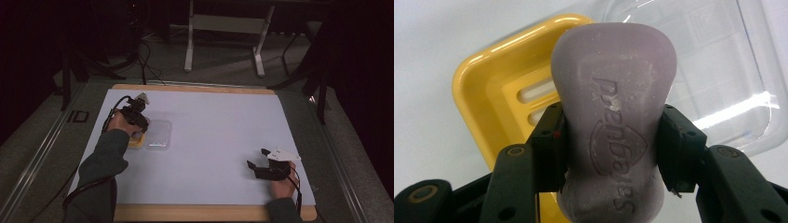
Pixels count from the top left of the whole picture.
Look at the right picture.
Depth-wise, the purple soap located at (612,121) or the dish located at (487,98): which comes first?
purple soap
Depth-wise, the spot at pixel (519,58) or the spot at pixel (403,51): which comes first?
spot at pixel (519,58)
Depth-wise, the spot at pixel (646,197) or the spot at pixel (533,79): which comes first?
spot at pixel (646,197)
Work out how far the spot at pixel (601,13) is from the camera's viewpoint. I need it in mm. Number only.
139
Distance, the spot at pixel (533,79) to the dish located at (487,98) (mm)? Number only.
32
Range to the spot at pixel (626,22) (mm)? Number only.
139
